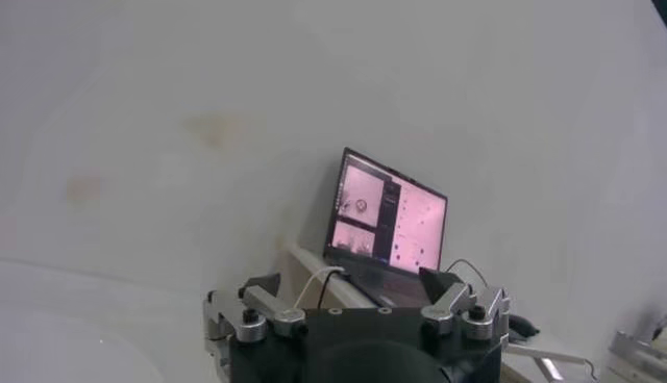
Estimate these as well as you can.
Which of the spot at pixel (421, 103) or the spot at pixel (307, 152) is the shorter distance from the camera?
the spot at pixel (307, 152)
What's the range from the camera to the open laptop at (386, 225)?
approximately 820 mm
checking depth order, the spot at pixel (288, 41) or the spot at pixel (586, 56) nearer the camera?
the spot at pixel (288, 41)
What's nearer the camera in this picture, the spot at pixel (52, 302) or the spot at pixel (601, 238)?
the spot at pixel (52, 302)
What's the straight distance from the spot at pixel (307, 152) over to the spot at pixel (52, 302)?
approximately 510 mm
